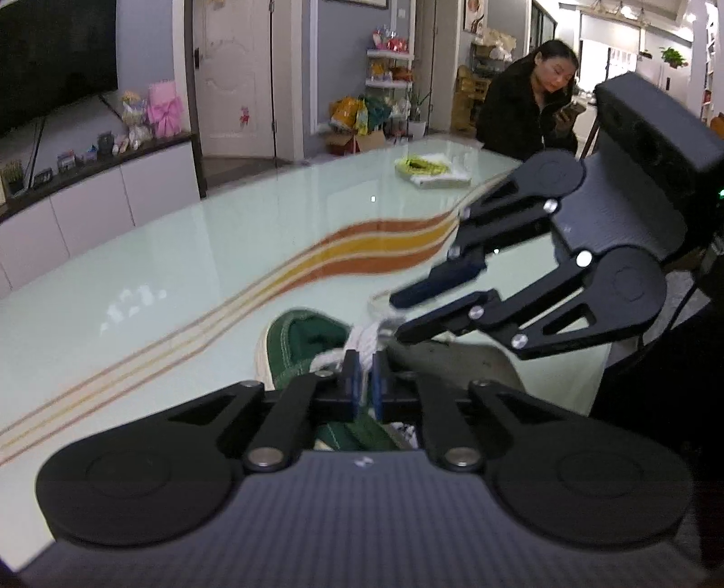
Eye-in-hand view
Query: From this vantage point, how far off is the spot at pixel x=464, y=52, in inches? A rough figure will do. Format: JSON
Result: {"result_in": 123}
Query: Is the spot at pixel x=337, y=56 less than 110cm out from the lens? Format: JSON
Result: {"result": false}
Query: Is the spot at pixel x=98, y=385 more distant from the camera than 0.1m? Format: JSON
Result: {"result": true}
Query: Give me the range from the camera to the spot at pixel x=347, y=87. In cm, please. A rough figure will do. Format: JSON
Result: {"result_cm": 237}
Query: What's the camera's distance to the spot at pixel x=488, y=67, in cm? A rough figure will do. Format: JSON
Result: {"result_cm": 328}
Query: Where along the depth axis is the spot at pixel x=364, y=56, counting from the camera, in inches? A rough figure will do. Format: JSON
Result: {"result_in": 91}
